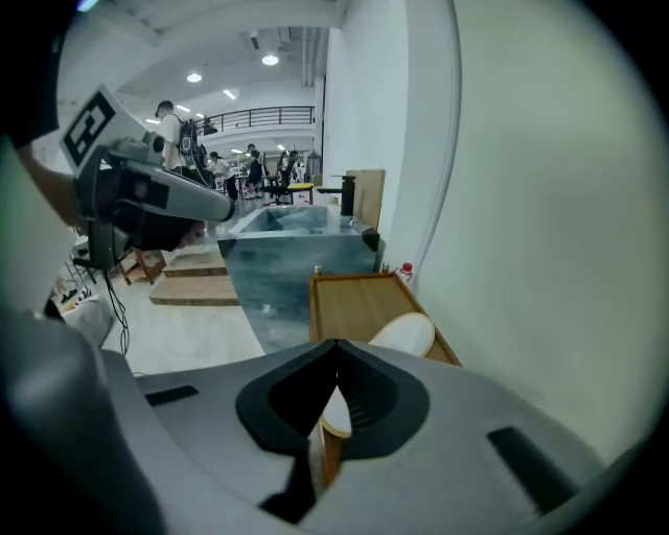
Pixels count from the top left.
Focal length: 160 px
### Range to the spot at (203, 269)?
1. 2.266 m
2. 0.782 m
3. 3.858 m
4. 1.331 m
4

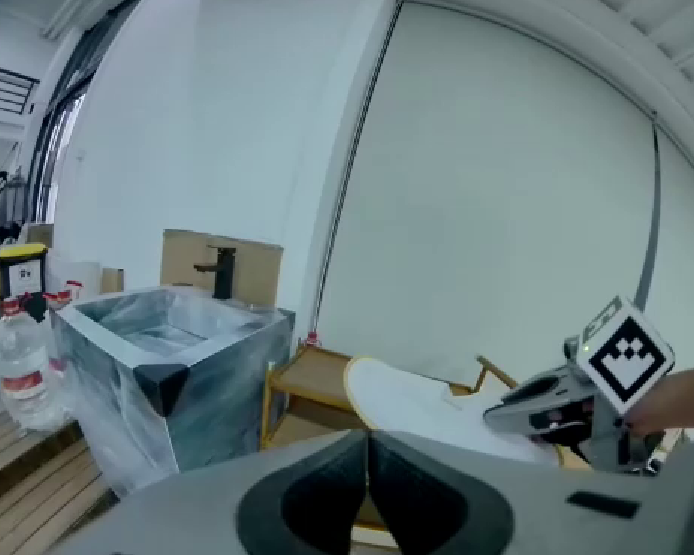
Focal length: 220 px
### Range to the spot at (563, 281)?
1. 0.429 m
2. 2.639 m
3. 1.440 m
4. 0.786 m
4

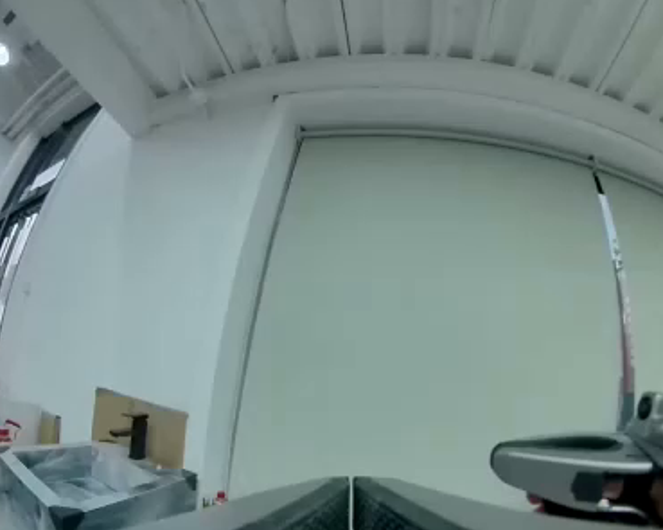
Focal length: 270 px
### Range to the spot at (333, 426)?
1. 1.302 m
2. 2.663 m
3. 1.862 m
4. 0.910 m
4

